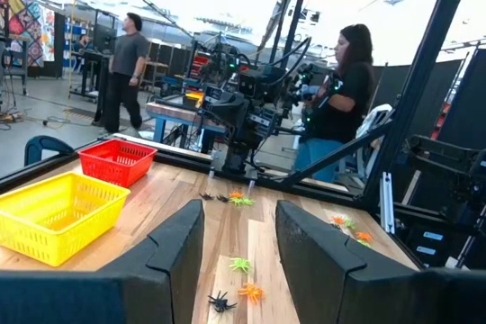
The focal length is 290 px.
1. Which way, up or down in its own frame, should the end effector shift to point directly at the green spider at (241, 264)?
down
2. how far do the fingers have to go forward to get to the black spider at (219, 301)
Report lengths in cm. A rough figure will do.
17 cm
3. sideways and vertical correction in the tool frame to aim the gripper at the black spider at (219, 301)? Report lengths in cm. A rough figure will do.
left by 1 cm and down by 22 cm
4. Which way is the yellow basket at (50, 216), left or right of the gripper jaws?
left
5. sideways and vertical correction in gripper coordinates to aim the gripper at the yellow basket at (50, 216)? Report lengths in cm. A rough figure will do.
left by 26 cm and down by 16 cm
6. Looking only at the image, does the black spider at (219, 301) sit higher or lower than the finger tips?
lower
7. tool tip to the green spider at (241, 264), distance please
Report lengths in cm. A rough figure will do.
34 cm
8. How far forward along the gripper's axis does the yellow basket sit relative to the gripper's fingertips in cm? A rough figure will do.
28 cm
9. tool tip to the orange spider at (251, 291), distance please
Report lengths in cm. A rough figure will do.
30 cm
